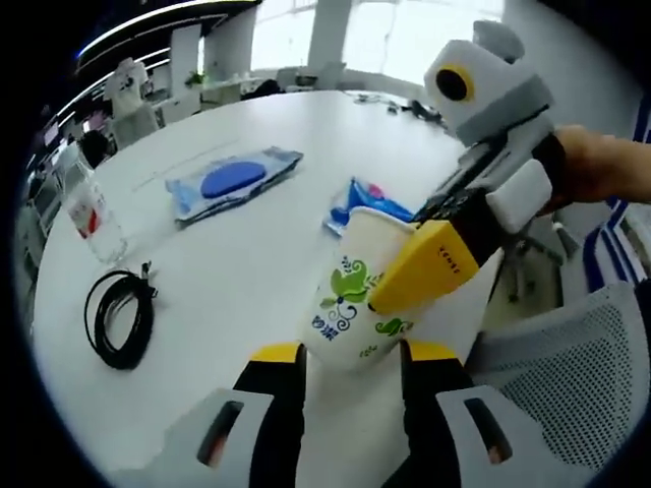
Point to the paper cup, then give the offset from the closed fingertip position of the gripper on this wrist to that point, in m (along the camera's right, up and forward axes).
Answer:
(358, 298), offset (0.008, 0.028, -0.024)

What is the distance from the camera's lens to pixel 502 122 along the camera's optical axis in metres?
0.084

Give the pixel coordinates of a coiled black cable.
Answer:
[119, 318]

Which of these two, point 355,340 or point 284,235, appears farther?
point 284,235

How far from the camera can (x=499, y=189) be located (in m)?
0.066

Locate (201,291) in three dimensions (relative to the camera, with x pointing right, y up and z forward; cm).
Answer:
(-14.0, -3.9, 17.1)

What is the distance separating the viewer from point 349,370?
0.343ft

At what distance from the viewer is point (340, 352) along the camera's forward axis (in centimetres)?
10.2

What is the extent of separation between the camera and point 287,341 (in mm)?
158

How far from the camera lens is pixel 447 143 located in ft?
2.028

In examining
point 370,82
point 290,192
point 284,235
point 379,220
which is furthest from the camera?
point 370,82

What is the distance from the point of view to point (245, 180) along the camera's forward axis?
0.279 meters

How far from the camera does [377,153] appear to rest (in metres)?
0.429

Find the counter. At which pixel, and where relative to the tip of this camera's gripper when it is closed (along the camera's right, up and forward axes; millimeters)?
[244,253], offset (-106, 48, 84)

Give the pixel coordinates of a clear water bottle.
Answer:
(89, 209)

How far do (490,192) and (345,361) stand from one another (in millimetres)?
105

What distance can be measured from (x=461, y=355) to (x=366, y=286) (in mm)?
144

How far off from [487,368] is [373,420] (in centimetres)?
11.6

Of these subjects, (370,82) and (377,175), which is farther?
(370,82)

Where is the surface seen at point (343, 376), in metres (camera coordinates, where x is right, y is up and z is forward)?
(-0.003, -0.096, 0.146)

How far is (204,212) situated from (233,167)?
10.8cm
